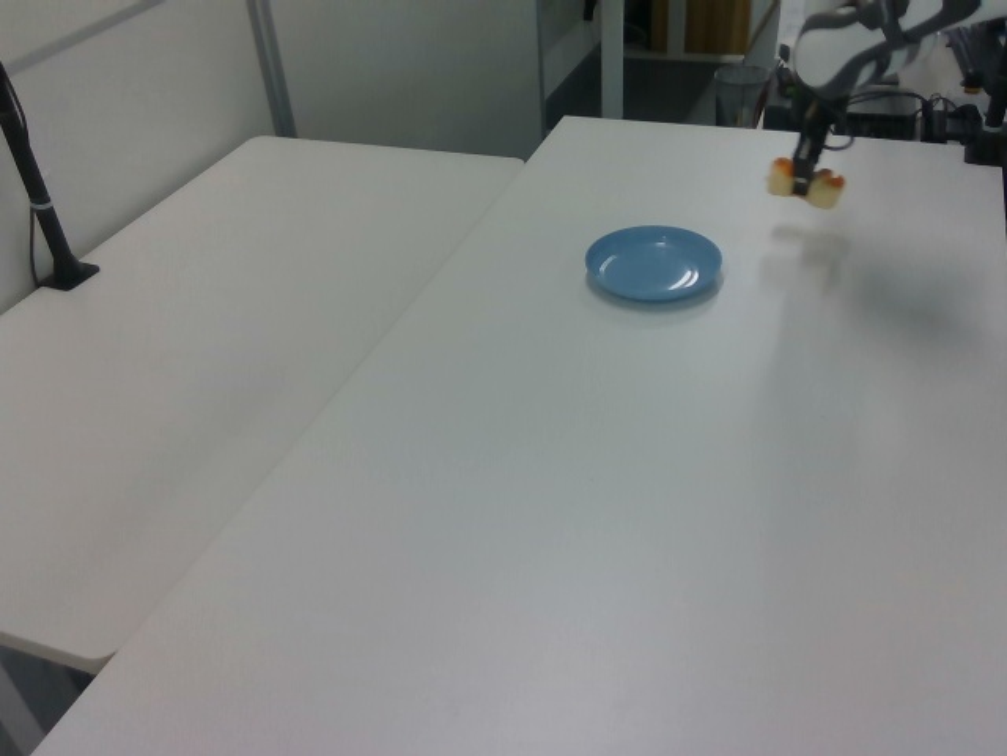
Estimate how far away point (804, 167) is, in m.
1.362
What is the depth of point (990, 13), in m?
0.993
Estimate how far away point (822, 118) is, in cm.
132.2
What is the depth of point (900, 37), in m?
1.050
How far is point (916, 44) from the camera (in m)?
1.156
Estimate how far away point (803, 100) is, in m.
1.319
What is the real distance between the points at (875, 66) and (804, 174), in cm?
25.4
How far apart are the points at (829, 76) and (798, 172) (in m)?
0.260
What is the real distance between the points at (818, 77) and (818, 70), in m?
0.010
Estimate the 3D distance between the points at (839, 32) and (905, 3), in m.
0.090
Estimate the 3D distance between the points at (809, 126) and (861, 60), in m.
0.235
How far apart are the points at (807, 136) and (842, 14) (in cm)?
25.9
